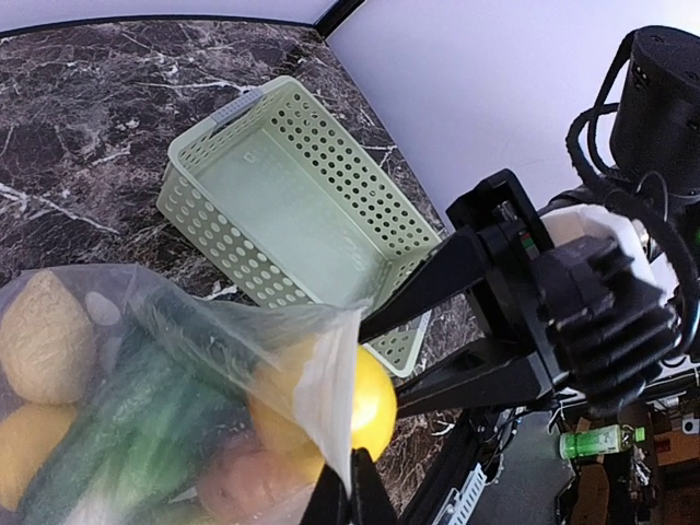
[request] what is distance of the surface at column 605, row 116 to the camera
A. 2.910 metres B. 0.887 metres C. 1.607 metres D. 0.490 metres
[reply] D
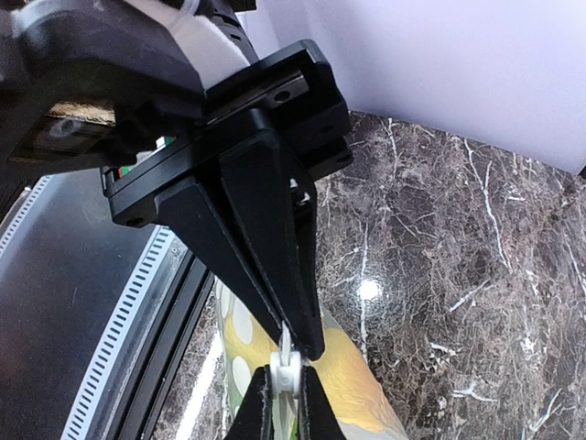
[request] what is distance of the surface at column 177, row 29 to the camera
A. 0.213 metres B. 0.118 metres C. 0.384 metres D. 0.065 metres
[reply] D
